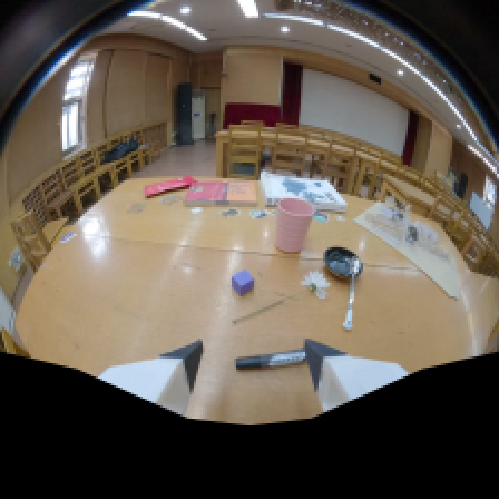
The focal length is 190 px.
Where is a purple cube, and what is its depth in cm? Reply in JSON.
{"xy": [243, 281], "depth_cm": 33.0}
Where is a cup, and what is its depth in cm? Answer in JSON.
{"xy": [292, 214], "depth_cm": 37.0}
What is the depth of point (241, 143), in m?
1.961
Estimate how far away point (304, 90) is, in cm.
437.9
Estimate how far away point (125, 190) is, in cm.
69.3
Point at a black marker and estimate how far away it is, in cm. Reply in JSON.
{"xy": [297, 355], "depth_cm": 23.8}
